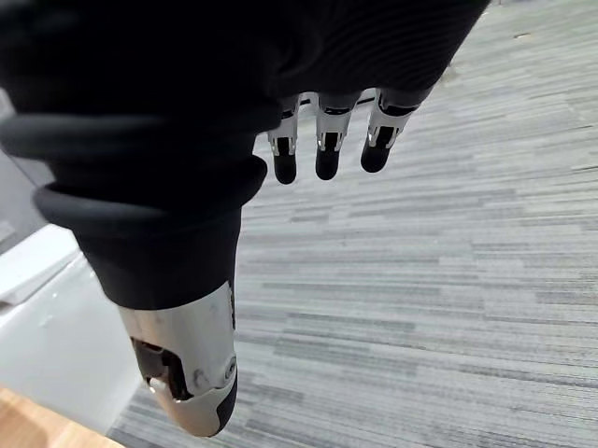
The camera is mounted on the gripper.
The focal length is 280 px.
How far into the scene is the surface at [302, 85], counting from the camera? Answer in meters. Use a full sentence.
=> The surface at [302, 85] is at a depth of 0.069 m.
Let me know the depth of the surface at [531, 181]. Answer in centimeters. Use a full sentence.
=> The depth of the surface at [531, 181] is 104.6 cm.
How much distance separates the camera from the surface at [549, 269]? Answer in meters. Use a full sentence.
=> The distance between the lens and the surface at [549, 269] is 0.764 m.
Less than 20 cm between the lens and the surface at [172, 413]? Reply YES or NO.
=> YES
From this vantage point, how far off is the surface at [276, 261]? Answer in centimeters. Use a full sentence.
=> The range from the camera to the surface at [276, 261] is 113.4 cm.
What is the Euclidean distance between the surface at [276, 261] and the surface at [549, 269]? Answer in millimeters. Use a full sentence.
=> The distance separating the surface at [276, 261] and the surface at [549, 269] is roughly 858 mm.
